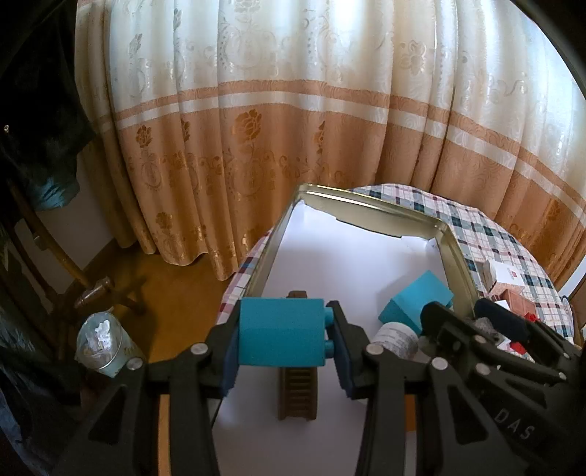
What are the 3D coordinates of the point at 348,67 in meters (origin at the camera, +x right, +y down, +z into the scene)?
(0.136, -0.401, 0.355)

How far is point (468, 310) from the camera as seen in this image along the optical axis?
0.504 feet

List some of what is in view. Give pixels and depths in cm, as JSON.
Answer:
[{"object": "small teal block", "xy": [281, 331], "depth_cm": 9.1}, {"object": "white roll", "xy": [396, 339], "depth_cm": 12.7}]

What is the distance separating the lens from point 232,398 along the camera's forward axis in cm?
12.1

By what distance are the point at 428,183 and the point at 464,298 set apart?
1.107 ft

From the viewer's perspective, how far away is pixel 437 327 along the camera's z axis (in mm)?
101

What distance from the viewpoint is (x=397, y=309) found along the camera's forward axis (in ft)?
0.509

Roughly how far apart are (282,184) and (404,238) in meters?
0.434

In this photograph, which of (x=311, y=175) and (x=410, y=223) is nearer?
(x=410, y=223)

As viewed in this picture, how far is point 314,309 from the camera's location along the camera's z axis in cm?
9.5

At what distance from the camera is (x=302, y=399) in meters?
0.116

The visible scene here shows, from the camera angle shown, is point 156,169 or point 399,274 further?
point 156,169

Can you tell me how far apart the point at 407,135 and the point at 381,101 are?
89mm

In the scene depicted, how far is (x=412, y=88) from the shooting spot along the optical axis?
29.9 cm

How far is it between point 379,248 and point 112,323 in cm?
75.2

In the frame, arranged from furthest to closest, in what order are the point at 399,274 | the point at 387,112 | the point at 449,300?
the point at 387,112, the point at 399,274, the point at 449,300

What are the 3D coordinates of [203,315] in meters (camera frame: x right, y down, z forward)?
(-0.328, 0.255, 0.815)

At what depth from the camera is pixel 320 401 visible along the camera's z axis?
0.126 m
